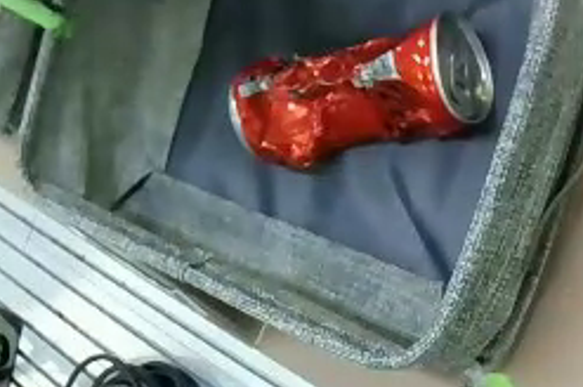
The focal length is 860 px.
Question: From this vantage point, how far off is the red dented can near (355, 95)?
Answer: 40 cm

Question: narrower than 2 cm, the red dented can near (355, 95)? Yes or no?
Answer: no

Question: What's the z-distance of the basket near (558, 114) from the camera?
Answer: 32 cm

